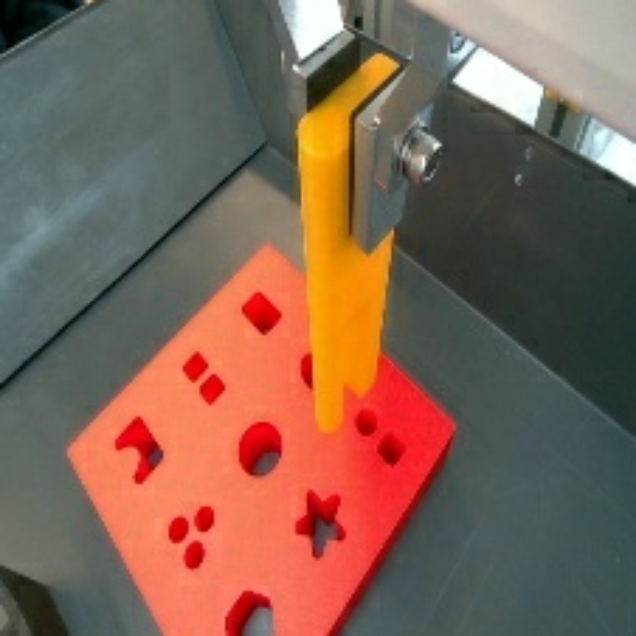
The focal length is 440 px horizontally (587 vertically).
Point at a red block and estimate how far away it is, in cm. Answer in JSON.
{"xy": [212, 479], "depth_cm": 34.3}
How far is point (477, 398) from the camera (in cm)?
41.5
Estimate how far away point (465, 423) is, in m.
0.405
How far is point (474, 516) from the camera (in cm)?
36.8
